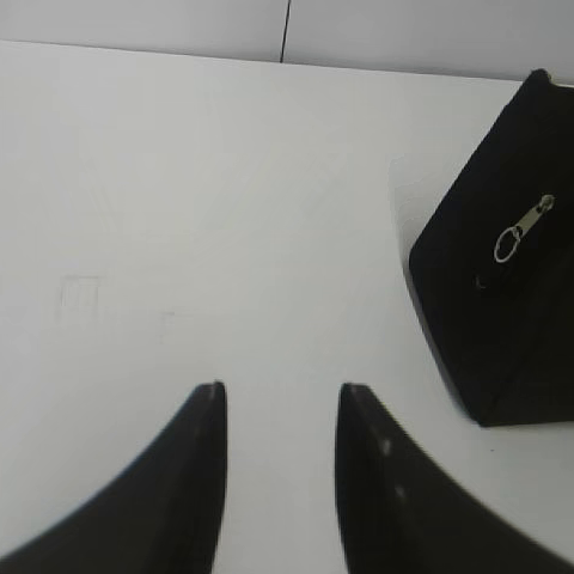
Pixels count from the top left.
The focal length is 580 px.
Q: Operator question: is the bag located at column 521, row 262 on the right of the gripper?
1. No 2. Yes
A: 2.
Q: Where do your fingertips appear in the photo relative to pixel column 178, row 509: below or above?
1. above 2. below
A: 1.
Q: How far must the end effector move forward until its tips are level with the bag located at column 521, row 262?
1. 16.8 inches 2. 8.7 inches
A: 2.
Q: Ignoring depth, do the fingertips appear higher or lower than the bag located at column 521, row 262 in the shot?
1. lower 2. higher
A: 1.
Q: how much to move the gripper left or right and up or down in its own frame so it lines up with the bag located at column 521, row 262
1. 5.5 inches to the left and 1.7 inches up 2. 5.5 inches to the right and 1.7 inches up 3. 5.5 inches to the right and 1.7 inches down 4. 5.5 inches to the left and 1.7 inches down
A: 3.
